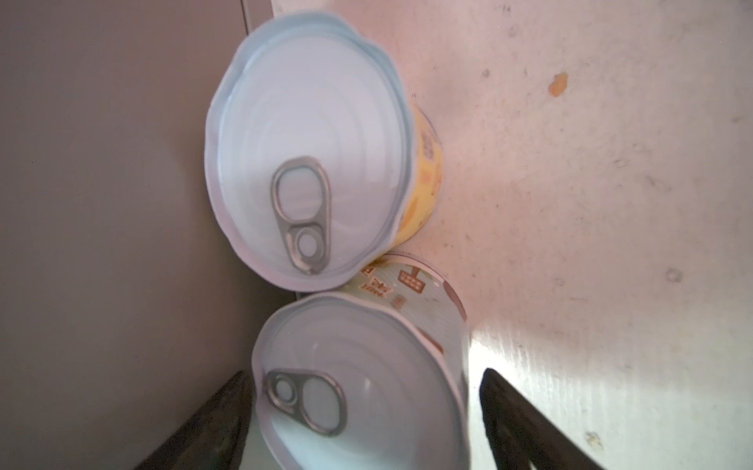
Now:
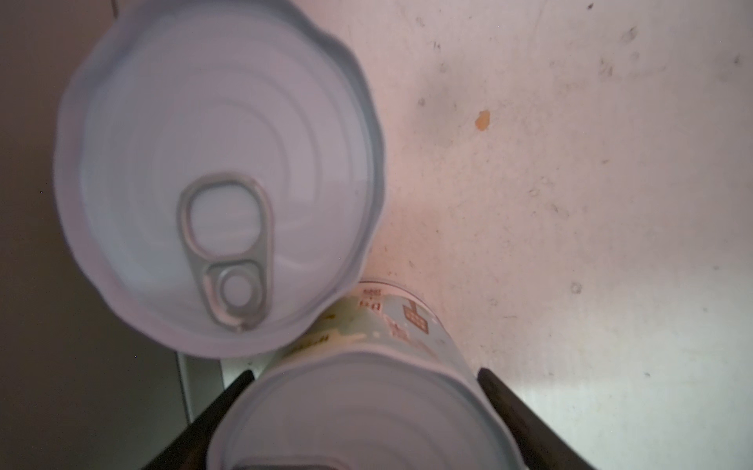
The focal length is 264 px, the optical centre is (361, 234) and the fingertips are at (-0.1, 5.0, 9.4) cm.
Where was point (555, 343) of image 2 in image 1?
[638, 334]
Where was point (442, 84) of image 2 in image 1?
[511, 50]
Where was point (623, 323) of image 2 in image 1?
[744, 324]
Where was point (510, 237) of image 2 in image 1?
[584, 213]
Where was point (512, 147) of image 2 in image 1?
[595, 112]
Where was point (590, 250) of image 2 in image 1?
[701, 231]
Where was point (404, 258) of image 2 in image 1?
[461, 231]
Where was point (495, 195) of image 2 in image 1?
[569, 167]
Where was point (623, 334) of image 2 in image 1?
[743, 337]
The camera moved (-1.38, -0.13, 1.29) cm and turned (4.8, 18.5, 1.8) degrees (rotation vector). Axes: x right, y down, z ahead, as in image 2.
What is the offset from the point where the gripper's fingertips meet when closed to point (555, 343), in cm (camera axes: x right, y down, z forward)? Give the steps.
In image 1: (638, 334)
Lens distortion: small
With the camera's turn undone = (638, 334) rotated by (-4.8, -18.5, -1.8) degrees = (508, 328)
Shift in x = 508 - 555 = -47 px
Pixels from centre = 508 - 361 = 147 px
Depth = (focal length × move right - pixels from centre × move ahead) / shift = (264 × (-1.38) - 147 × 1.29) / (-47) = (-364.32 - 189.63) / (-47) = -553.95 / (-47) = 11.8 cm
Right of the camera ≈ 8.8 cm
Down from the camera ≈ 4.6 cm
Offset = (right, down, depth) - fingertips = (8.8, 4.6, 11.8) - (-0.1, 5.0, 9.4) = (8.9, -0.4, 2.4) cm
Would the fingertips close on that exact spot? no
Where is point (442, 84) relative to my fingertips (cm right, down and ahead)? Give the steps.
In image 1: (511, 50)
Lens distortion: small
With the camera's turn undone = (511, 50) rotated by (-4.8, -18.5, -1.8) degrees = (404, 96)
Shift in x = 404 - 442 = -38 px
Pixels from centre = 404 - 361 = 43 px
Depth = (focal length × move right - pixels from centre × move ahead) / shift = (264 × (-1.38) - 43 × 1.29) / (-38) = (-364.32 - 55.47) / (-38) = -419.79 / (-38) = 11.0 cm
Right of the camera ≈ 3.5 cm
Down from the camera ≈ -5.8 cm
Offset = (right, down, depth) - fingertips = (3.5, -5.8, 11.0) - (-0.1, 5.0, 9.4) = (3.6, -10.8, 1.6) cm
Would the fingertips close on that exact spot? no
